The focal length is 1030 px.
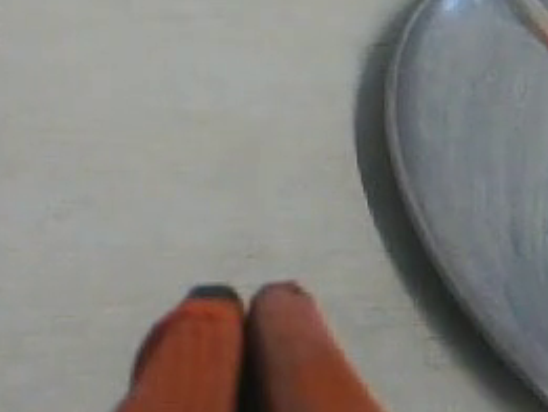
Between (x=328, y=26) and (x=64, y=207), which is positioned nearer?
(x=64, y=207)

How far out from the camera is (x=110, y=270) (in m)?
0.330

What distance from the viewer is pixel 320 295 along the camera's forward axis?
0.350 metres

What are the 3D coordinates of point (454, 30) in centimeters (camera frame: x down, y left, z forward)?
(-7.4, -7.6, 43.1)

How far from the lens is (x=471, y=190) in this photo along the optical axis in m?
0.387

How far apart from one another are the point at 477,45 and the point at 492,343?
14.6 cm

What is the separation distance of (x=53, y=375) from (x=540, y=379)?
152mm

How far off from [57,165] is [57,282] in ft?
0.142

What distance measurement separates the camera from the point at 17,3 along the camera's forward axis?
37.5 centimetres

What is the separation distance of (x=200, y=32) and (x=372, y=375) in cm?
14.6

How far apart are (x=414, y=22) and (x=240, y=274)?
0.461ft

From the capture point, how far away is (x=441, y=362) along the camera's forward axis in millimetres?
349

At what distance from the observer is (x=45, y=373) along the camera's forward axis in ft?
1.007

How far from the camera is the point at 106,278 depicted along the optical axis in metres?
0.328

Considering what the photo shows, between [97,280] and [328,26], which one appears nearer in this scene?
[97,280]

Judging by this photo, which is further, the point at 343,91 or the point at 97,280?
the point at 343,91

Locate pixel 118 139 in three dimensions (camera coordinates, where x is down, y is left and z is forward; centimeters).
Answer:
(-2.3, 5.4, 35.8)

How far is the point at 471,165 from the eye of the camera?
0.396 meters

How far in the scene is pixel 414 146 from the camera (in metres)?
0.388

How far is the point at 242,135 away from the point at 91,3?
79mm

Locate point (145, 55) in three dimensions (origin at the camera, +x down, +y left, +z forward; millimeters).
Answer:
(-56, 48, 381)
